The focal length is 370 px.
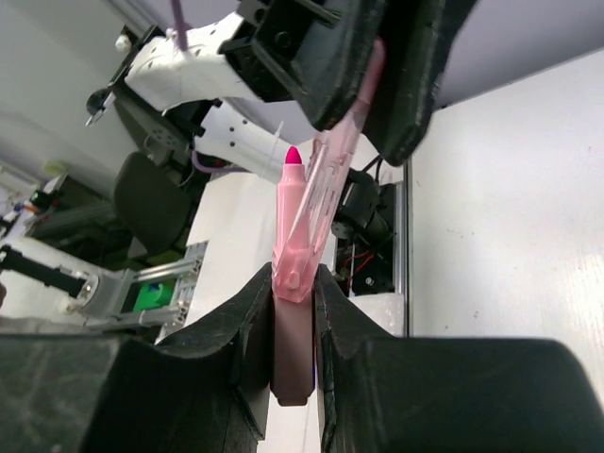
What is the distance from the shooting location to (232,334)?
78 millimetres

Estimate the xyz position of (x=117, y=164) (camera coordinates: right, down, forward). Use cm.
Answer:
(-135.7, -41.7, 259.1)

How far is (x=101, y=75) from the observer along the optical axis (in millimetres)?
2487

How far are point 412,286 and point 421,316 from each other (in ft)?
0.158

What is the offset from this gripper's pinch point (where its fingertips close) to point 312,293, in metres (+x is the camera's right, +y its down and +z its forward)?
(0.007, 0.003, -0.032)

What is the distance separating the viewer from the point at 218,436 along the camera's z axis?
63 millimetres

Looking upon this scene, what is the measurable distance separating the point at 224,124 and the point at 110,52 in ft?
8.019

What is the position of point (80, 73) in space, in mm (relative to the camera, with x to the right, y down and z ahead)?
(-1498, -984, 2390)

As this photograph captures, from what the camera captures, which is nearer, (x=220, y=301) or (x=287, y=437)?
(x=287, y=437)

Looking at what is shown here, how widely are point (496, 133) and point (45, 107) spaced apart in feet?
8.588

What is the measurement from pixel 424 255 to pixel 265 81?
0.373 m

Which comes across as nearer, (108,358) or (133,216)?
(108,358)

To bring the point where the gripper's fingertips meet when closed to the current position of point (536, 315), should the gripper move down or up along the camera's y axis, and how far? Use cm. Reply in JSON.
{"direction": "down", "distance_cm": 8.8}

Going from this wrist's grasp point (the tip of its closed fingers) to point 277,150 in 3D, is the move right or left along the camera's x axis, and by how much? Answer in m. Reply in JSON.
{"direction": "left", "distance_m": 0.037}

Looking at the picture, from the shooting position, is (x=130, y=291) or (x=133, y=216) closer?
(x=130, y=291)

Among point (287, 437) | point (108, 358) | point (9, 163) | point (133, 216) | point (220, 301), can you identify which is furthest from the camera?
point (9, 163)

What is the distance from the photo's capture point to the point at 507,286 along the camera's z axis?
46.2 cm

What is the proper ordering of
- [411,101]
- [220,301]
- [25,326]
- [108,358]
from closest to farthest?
[108,358] → [411,101] → [220,301] → [25,326]

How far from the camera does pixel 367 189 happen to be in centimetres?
52.0

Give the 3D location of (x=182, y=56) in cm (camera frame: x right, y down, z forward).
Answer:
(-11.7, -15.4, 33.8)

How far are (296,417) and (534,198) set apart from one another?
0.458m

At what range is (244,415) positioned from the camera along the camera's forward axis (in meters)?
0.071

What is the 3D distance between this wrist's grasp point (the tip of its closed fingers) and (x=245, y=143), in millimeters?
357

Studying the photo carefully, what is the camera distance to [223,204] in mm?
956

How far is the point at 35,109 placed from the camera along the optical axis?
7.273ft

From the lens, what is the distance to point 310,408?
54.1cm

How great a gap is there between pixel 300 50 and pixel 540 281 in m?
0.436
